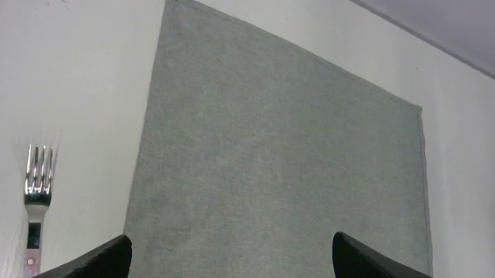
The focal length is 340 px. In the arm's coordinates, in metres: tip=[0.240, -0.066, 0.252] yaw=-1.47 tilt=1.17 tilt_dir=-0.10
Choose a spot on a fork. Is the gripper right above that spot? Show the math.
Fork: pixel (35, 209)
Going straight down, the gripper lands at: (132, 260)
Gap right in the image ≈ -0.098 m
Gap up in the image ≈ 0.048 m
Image right, in the arm's axes = (cos(yaw), sin(yaw)) = (cos(-1.47), sin(-1.47)) = (0.101, -0.995)
Image up, in the arm's axes = (-sin(yaw), cos(yaw)) = (0.995, 0.101)
Move = gap right × image right + gap up × image up = -0.098 × (0.101, -0.995) + 0.048 × (0.995, 0.101) = (0.038, 0.102) m
Goal = tip + move = (0.240, -0.066) + (0.038, 0.102) = (0.278, 0.036) m
Distance to move = √(0.038² + 0.102²) = 0.109 m
Lined up (within 0.02 m)? 0.109 ≥ 0.02, so no
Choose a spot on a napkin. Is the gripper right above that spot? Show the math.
Napkin: pixel (280, 225)
Going straight down, the gripper lands at: (132, 260)
Gap right in the image ≈ 0.188 m
Gap up in the image ≈ 0.049 m
Image right, in the arm's axes = (cos(yaw), sin(yaw)) = (cos(-1.47), sin(-1.47)) = (0.101, -0.995)
Image up, in the arm's axes = (-sin(yaw), cos(yaw)) = (0.995, 0.101)
Move = gap right × image right + gap up × image up = 0.188 × (0.101, -0.995) + 0.049 × (0.995, 0.101) = (0.068, -0.182) m
Goal = tip + move = (0.240, -0.066) + (0.068, -0.182) = (0.308, -0.248) m
Distance to move = √(0.068² + (-0.182)²) = 0.194 m
Lined up (within 0.02 m)? 0.194 ≥ 0.02, so no
